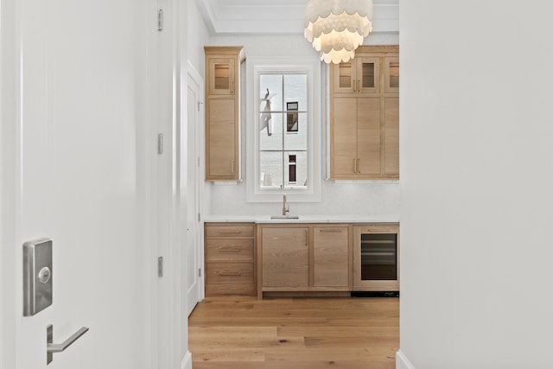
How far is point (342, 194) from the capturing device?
4.97 m

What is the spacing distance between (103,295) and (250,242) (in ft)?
9.76

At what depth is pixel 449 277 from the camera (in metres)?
1.74

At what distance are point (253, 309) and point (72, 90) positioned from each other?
316cm

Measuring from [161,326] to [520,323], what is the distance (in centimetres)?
152

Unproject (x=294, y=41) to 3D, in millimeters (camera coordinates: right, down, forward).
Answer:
(212, -1703, 4883)

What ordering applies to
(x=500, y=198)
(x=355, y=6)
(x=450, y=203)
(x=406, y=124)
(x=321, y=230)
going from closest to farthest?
(x=500, y=198) → (x=450, y=203) → (x=406, y=124) → (x=355, y=6) → (x=321, y=230)

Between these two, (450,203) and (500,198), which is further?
(450,203)

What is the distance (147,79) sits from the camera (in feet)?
6.23

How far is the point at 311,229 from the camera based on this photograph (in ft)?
14.2

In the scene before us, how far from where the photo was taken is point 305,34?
3.52 m

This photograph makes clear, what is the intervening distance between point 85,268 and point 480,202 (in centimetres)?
136

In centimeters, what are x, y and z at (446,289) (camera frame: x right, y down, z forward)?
(74, 45, 178)

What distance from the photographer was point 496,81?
1349mm

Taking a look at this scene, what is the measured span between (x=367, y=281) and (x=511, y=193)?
324cm

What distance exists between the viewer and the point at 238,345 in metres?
3.10

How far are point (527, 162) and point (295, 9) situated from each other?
4.06 meters

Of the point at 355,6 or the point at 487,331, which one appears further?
the point at 355,6

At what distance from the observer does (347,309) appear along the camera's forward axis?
3.95m

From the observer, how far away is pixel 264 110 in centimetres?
495

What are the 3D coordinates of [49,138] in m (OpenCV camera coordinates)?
(-0.48, -0.10, 0.87)

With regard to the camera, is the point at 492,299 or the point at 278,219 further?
the point at 278,219

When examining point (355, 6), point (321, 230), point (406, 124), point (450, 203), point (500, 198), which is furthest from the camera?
point (321, 230)
